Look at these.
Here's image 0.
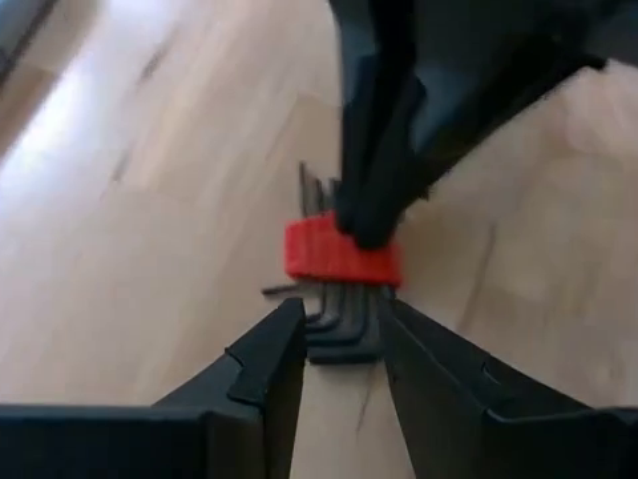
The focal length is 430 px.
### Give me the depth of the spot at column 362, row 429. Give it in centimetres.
Approx. 11.6 centimetres

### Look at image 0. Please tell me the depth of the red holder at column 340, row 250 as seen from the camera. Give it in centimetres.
Approx. 13.3 centimetres

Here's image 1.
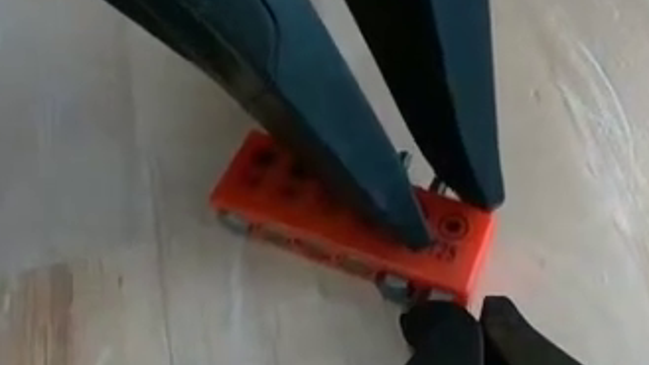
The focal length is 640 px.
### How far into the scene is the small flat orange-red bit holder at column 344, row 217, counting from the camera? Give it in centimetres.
Approx. 11.6 centimetres

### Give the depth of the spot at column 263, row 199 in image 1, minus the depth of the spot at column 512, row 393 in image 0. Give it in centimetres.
6.1 centimetres

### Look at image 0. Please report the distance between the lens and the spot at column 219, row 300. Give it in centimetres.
Approx. 13.2 centimetres

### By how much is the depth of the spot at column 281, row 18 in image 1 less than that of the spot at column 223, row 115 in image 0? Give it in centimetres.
6.5 centimetres

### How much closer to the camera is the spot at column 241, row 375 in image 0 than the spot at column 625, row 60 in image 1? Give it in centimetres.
7.2 centimetres

